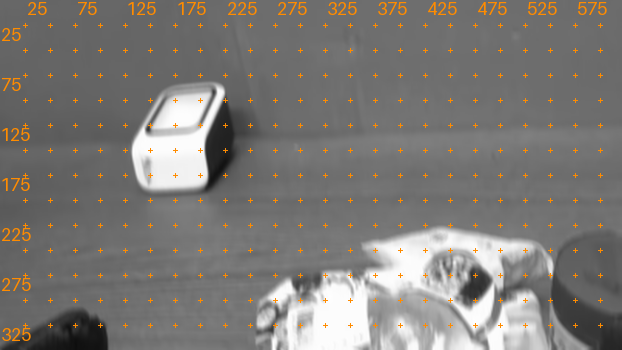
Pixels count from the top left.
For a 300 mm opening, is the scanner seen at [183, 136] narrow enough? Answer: yes
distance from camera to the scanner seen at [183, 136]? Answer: ~557 mm
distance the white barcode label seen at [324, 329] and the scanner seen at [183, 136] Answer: ~352 mm
